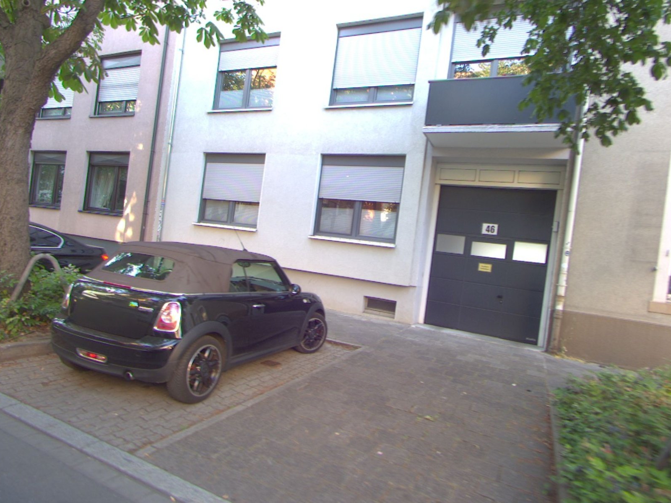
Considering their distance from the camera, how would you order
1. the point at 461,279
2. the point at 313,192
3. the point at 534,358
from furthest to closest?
1. the point at 313,192
2. the point at 461,279
3. the point at 534,358

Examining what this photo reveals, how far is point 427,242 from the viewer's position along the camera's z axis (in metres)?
9.06

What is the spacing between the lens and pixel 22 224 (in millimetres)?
5053

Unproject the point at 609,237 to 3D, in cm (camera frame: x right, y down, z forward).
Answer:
(486, -24, 724)

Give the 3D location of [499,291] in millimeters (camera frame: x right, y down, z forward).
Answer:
(3439, 797, 8573)

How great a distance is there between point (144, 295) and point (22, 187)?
2628mm

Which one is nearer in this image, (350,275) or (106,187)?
(350,275)

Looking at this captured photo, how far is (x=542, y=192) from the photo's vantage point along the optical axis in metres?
8.36

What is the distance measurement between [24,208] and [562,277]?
8256mm

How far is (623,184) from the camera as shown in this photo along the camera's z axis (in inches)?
283

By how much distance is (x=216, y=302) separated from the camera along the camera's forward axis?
4078mm

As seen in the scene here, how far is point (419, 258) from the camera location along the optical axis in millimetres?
8762

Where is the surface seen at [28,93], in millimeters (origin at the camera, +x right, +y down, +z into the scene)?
(-3450, -1709, 4790)

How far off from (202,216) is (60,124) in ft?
23.2

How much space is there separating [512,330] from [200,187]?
869 cm

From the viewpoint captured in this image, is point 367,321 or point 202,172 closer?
point 367,321

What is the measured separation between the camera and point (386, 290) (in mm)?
9085

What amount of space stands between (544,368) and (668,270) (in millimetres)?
2732

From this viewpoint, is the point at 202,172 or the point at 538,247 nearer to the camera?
the point at 538,247

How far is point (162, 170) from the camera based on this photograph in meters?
12.2

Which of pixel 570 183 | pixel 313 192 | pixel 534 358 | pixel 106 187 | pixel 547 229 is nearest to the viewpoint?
pixel 534 358

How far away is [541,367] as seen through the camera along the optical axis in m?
6.44

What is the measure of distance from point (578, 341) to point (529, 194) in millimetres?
2945
